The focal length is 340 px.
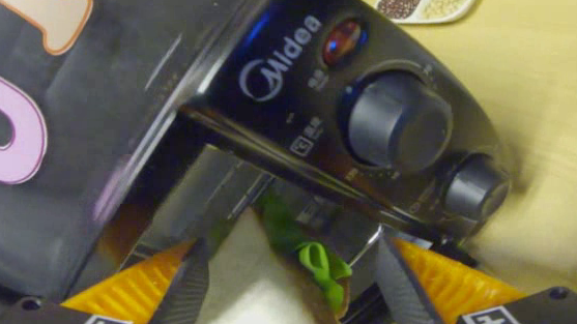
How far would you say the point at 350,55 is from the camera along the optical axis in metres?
0.089

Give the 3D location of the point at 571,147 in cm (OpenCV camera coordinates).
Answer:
(17.5, -0.1, 15.8)

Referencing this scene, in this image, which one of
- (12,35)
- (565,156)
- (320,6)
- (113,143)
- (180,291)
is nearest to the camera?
(320,6)

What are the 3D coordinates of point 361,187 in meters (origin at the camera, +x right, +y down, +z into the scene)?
(0.024, 0.010, 0.110)

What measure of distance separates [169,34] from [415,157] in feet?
1.746

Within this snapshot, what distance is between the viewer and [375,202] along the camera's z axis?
0.383 feet

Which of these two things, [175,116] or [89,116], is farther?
[89,116]

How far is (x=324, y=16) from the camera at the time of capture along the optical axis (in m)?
0.082

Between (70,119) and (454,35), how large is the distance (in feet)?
2.045

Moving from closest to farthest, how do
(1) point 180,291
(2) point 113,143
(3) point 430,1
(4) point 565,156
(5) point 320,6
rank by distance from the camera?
1. (5) point 320,6
2. (1) point 180,291
3. (4) point 565,156
4. (3) point 430,1
5. (2) point 113,143

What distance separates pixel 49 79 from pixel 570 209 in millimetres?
703

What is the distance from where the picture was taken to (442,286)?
0.101 m

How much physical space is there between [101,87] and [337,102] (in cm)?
56.4

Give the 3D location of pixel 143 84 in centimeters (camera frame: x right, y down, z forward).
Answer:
(-25.8, -14.9, 54.6)

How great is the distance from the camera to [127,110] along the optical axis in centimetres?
56.5

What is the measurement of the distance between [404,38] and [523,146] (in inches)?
6.05

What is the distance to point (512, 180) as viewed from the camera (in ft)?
0.602

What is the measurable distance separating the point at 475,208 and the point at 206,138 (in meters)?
0.107

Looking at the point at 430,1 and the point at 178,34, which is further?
the point at 178,34

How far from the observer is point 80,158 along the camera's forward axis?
58.5 centimetres

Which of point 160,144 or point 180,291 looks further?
point 180,291

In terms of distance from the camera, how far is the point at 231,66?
0.078 meters

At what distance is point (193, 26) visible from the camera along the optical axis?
0.512 m
